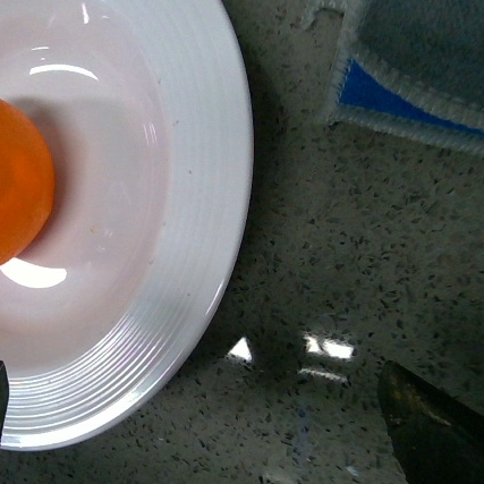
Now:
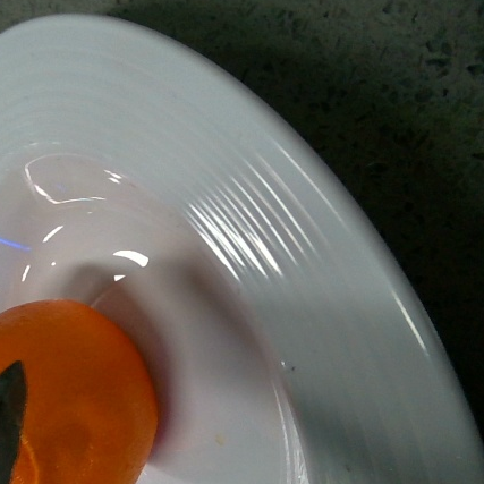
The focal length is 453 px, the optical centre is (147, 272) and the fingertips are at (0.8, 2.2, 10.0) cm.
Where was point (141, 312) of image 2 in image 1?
[63, 132]
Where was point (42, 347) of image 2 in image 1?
out of view
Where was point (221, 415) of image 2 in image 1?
[102, 208]
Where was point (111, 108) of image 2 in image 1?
out of view
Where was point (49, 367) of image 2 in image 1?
out of view
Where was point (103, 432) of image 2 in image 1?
[23, 183]
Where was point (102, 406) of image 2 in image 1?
[27, 168]
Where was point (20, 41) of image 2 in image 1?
out of view
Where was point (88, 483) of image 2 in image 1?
[3, 212]
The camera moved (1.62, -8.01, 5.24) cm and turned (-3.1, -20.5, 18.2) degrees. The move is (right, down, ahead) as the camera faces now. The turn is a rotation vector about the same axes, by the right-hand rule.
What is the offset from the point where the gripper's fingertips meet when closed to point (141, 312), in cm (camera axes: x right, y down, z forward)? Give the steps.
Same point in image 1: (63, 132)
Lens distortion: small
Without the rotation = (63, 132) rotated by (3.1, 20.5, -18.2) degrees = (180, 116)
Shift in y = 116 - 312 = -196 px
Pixels from centre = 116 - 272 = -156 px
Depth = (focal length * move down - pixels from centre * move ahead) / shift = (453 * (-8.01) - (-156) * 5.24) / (-196) = (-3628.53 - (-817.44)) / (-196) = -2811.09 / (-196) = 14.3 cm
Right of the camera = (x - centre x) * depth / focal length = (141 - 147) * 14.3 / 453 = -0.2 cm
Down from the camera = (y - centre y) * depth / focal length = (312 - 272) * 14.3 / 453 = 1.3 cm
From the fingertips = (right, down, depth) - fingertips = (-0.2, 1.3, 14.3) - (0.8, 2.2, 10.0) = (-1.0, -0.9, 4.3) cm
Between the fingers? no
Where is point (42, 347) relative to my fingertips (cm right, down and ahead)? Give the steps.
Same point in image 1: out of view, so can't triangulate
Estimated depth ~ 12.8 cm
Right of the camera = (x - centre x) * depth / focal length = (42 - 147) * 12.8 / 453 = -3.0 cm
Down from the camera = (y - centre y) * depth / focal length = (347 - 272) * 12.8 / 453 = 2.1 cm
From the fingertips = (right, down, depth) - fingertips = (-3.0, 2.1, 12.8) - (0.8, 2.2, 10.0) = (-3.8, -0.1, 2.8) cm
Between the fingers? no
